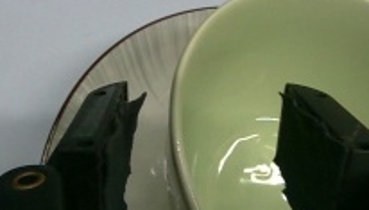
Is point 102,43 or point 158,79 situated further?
point 102,43

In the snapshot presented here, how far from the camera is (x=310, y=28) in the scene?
14.1 cm

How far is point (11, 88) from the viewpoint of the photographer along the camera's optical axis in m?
0.170

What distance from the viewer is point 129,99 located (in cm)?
16.3

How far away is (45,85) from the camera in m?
0.174

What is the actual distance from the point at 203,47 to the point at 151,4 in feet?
0.359

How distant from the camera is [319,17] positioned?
0.138 metres

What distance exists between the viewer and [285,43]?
0.144 m

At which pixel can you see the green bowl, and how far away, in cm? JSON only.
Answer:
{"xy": [366, 92], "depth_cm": 15.5}

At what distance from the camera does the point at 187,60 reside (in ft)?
0.344

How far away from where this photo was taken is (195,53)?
111 millimetres

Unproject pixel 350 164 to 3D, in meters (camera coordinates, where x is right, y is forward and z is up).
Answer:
(0.031, 0.074, -0.011)

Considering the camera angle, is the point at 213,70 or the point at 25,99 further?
the point at 25,99

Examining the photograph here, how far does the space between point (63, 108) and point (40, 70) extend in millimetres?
51

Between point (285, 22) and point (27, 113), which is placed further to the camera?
point (27, 113)

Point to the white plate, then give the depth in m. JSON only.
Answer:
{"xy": [97, 67], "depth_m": 0.148}

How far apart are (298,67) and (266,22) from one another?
2.7cm

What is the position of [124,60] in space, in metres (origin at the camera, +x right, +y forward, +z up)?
(-0.025, 0.158, 0.018)

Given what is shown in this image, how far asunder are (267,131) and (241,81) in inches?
1.21
